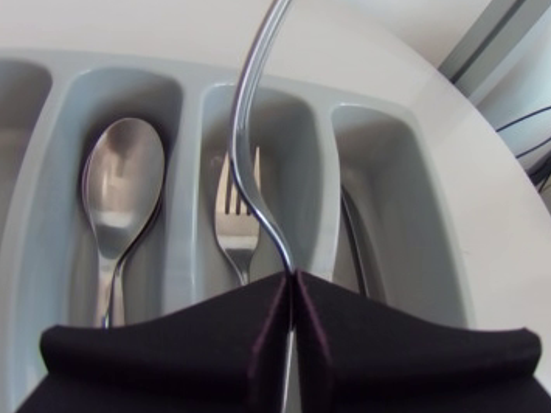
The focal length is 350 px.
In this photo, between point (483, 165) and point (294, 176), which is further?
point (483, 165)

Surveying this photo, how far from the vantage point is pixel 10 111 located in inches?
5.82

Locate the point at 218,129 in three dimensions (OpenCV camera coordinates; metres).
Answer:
(-0.029, -0.038, 0.174)

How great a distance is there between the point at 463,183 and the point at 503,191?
65 millimetres

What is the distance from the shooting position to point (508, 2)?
28.4 centimetres

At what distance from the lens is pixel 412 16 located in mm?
539

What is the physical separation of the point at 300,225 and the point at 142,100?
0.098 metres

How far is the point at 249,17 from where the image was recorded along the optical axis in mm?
301

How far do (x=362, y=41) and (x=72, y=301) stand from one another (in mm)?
358

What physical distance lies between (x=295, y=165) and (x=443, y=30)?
0.597 meters

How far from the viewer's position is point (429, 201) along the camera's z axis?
177 millimetres

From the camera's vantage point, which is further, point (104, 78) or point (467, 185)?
point (467, 185)

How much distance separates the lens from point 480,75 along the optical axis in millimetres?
352

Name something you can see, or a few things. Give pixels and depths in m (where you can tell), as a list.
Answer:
- fork (242, 117)
- spoon (121, 171): 0.157 m

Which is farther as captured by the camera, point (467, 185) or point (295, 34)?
point (295, 34)

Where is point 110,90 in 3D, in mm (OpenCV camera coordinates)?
(-80, -54, 150)

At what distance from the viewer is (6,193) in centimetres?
15.3

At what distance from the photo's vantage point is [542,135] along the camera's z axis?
74.3 centimetres
